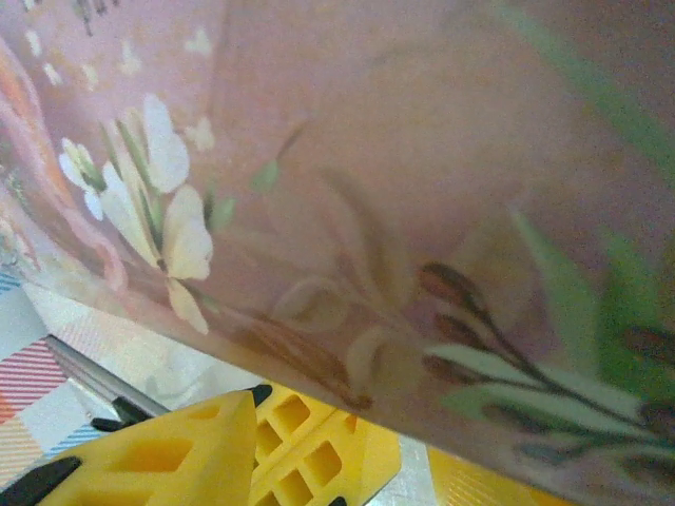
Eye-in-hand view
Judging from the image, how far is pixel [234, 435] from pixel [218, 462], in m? ~0.009 metres.
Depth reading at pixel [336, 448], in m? ~0.129 metres.
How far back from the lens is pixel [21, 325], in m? ~0.591 metres.
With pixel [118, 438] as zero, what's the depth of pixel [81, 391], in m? ~0.552 metres.
